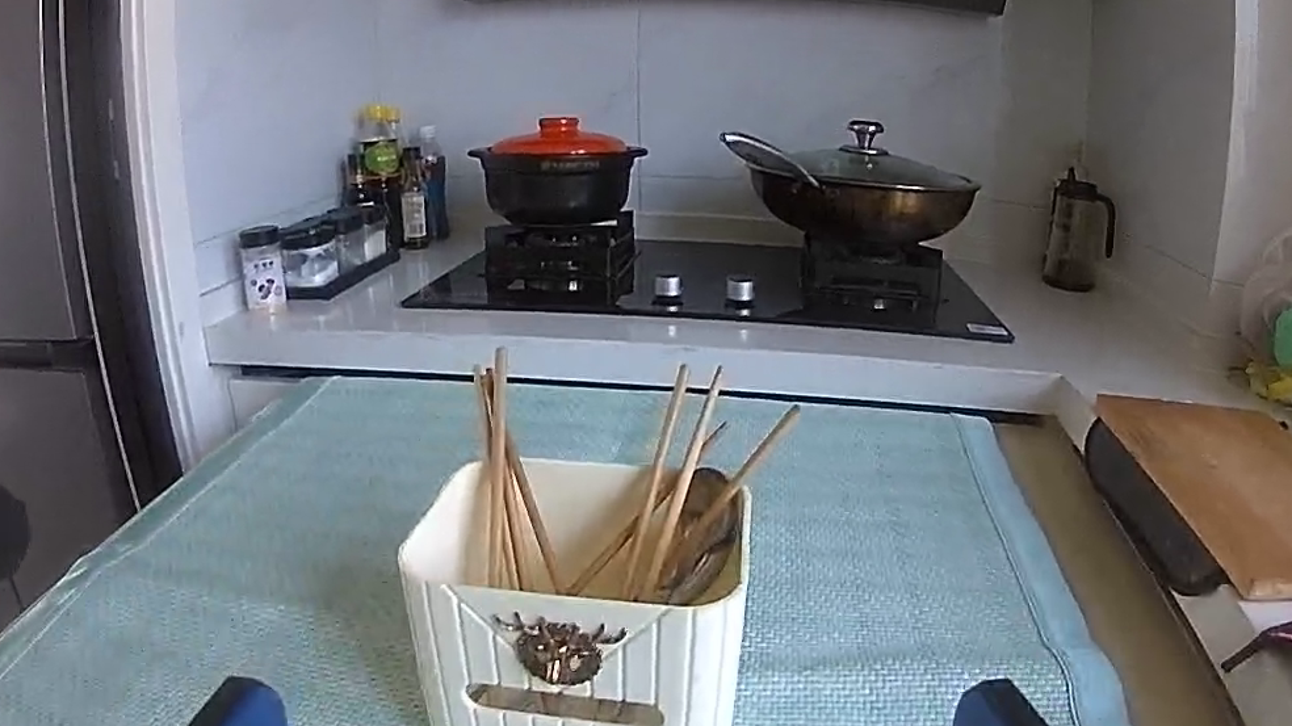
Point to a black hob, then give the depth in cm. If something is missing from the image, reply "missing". x=709, y=290, 102.3 centimetres
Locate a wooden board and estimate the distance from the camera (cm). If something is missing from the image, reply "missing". x=1261, y=500, 47.2 centimetres
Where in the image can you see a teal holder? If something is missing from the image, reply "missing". missing
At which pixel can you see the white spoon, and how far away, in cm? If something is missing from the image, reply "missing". missing
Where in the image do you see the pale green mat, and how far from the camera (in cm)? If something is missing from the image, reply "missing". x=893, y=586, 54.9 centimetres
